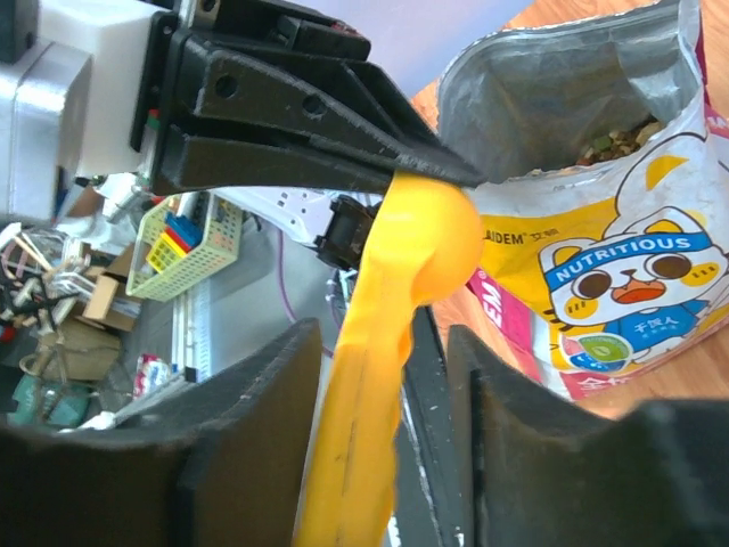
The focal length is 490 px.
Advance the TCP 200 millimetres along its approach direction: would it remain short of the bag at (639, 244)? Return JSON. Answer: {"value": false}
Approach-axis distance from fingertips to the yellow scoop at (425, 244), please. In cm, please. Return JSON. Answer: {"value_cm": 4.9}
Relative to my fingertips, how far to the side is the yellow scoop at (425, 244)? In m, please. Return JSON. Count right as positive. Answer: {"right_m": 0.015}
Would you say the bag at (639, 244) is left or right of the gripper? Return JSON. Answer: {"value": "right"}
